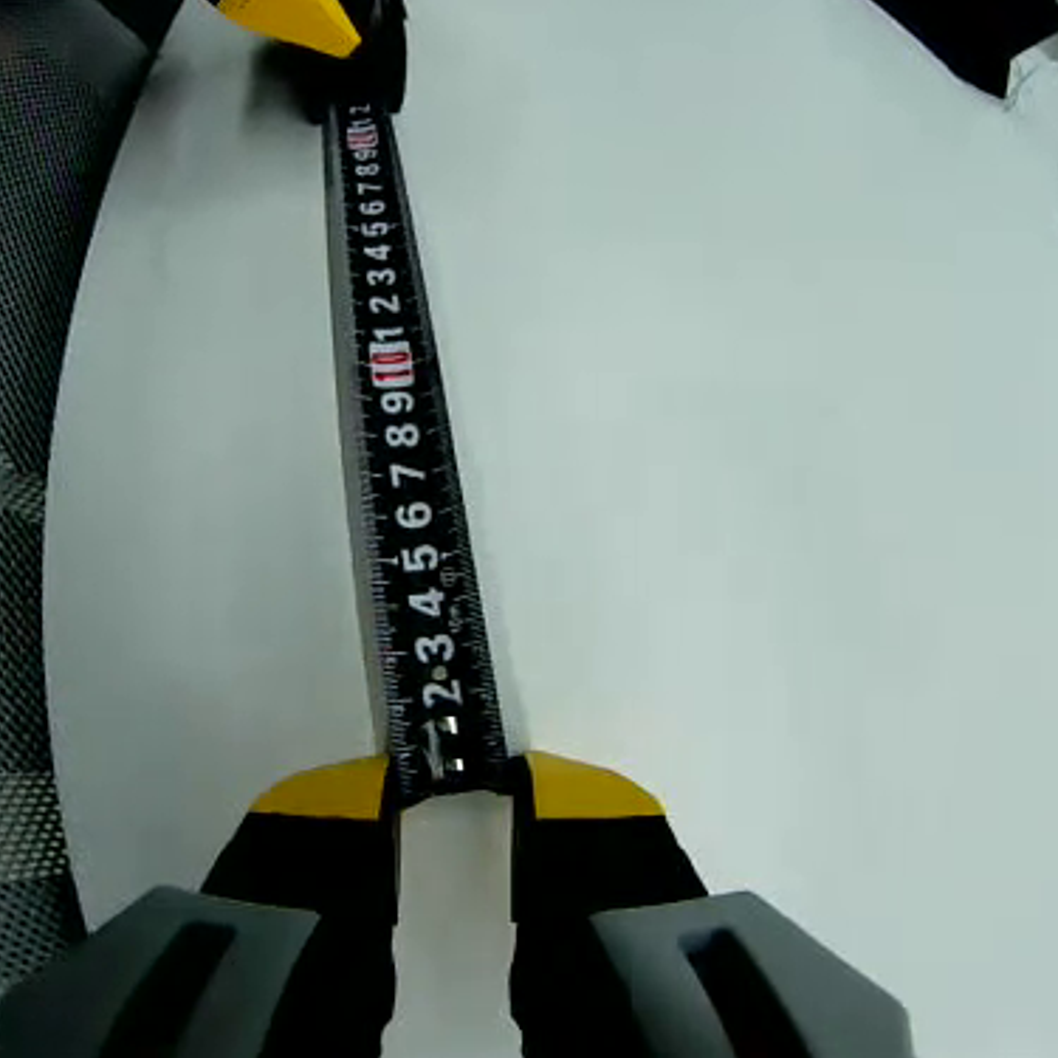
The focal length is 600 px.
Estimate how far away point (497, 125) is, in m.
0.202
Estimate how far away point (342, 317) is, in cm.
16.2
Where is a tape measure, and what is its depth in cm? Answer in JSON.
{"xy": [410, 531], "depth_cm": 13.0}
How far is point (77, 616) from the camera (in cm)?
13.9
